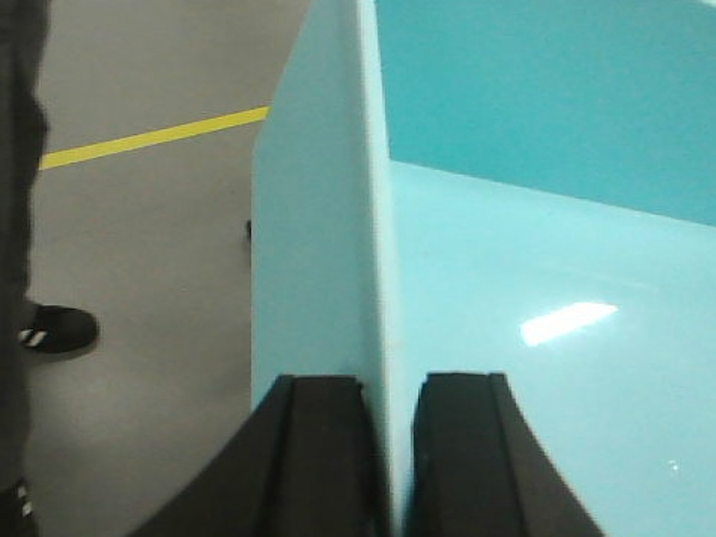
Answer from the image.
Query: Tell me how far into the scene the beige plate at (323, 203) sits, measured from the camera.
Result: No beige plate in view, so I can't say.
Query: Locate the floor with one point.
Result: (154, 242)
